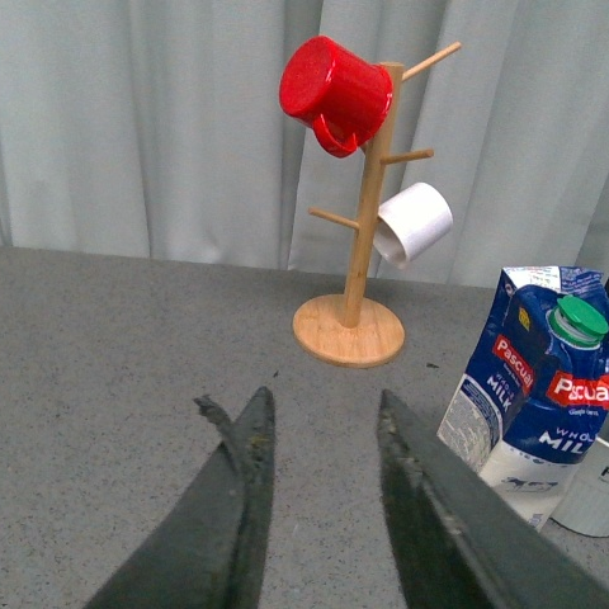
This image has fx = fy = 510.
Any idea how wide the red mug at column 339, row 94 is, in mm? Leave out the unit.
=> 92
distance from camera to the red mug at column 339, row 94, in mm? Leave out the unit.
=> 397
